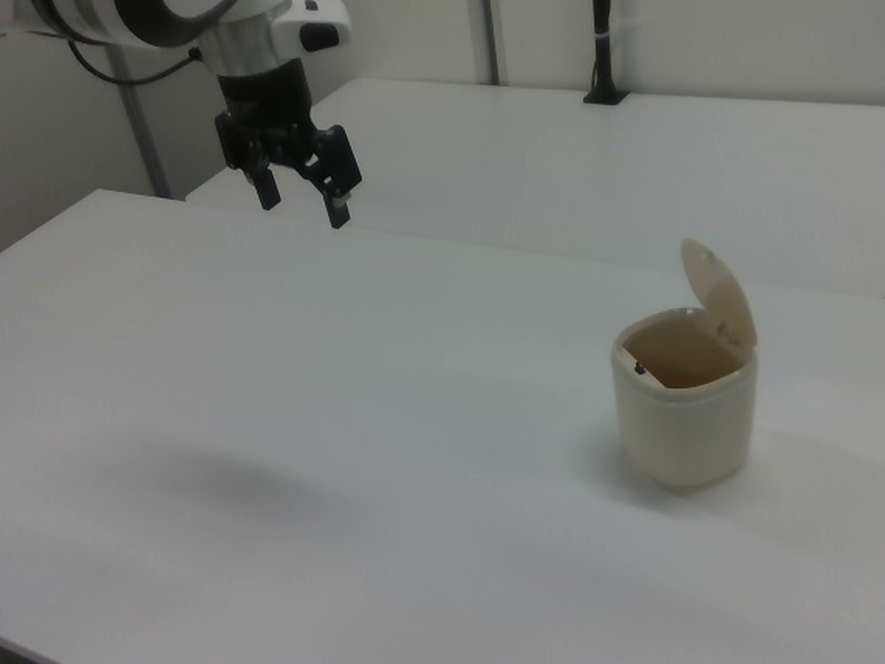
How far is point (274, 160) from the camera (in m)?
0.89
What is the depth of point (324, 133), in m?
0.84
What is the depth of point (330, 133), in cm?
83.6
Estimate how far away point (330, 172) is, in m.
0.85
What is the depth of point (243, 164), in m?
0.93
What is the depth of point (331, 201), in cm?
88.5
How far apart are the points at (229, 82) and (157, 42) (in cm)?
12.3
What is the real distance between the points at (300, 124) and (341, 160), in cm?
4.7
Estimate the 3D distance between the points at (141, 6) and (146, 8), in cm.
0.3
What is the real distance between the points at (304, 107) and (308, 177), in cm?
6.4
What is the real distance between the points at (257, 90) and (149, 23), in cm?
13.9
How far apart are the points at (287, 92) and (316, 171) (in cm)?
8.0
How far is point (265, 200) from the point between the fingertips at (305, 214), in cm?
4.6
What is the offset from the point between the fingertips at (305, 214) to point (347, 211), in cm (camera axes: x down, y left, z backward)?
0.0, -4.6, 3.4
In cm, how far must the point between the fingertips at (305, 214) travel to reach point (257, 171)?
6.2
